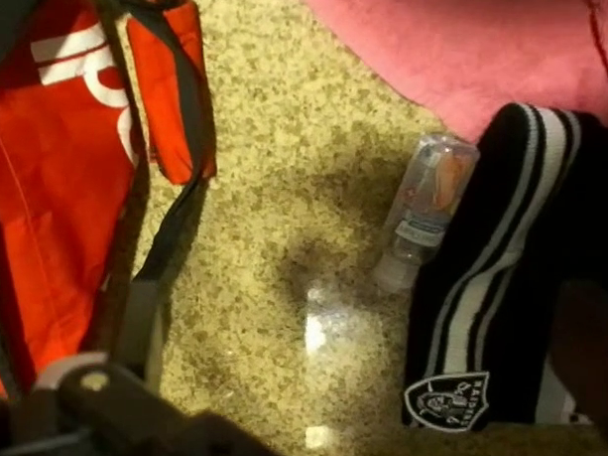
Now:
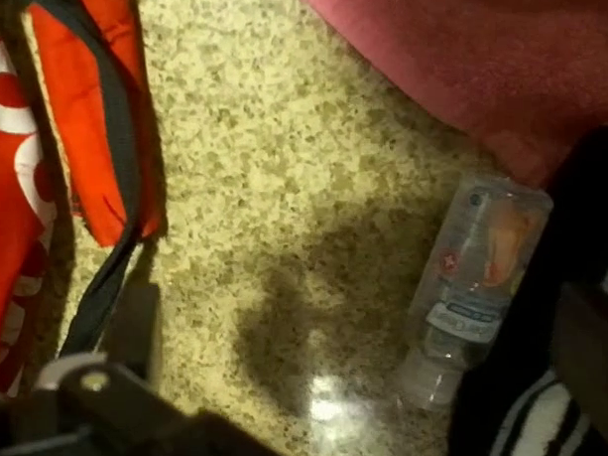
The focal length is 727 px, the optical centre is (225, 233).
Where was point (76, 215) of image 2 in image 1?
[152, 161]
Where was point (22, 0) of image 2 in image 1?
[117, 12]
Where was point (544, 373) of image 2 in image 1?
[471, 266]
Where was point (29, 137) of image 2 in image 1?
[125, 109]
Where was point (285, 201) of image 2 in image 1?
[299, 152]
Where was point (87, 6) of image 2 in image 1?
[169, 21]
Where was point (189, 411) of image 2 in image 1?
[229, 300]
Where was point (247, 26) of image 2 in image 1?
[275, 31]
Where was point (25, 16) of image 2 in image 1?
[119, 23]
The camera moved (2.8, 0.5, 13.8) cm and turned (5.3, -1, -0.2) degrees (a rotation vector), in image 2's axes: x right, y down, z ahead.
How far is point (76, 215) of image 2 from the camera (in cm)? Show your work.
Same point in image 1: (152, 161)
Lens distortion: small
With the camera's turn undone = (152, 161) rotated by (-5.3, 1, 0.2) degrees = (165, 228)
Disparity in x = 165 − 76 = 89 px
Pixels from centre = 165 − 225 = -60 px
Depth = (focal length × move right − pixels from centre × move ahead) ÷ disparity = (727 × 2.8 − (-60) × 13.8) ÷ 89 = (2035.6 − (-828)) ÷ 89 = 2863.6 ÷ 89 = 32.2 cm
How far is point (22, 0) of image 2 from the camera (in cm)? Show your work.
Same point in image 1: (117, 12)
Lens distortion: small
With the camera's turn undone = (117, 12) rotated by (-5.3, 1, 0.2) degrees = (133, 84)
Disparity in x = 133 − 22 = 111 px
Pixels from centre = 133 − 225 = -92 px
Depth = (focal length × move right − pixels from centre × move ahead) ÷ disparity = (727 × 2.8 − (-92) × 13.8) ÷ 111 = (2035.6 − (-1269.6)) ÷ 111 = 3305.2 ÷ 111 = 29.8 cm
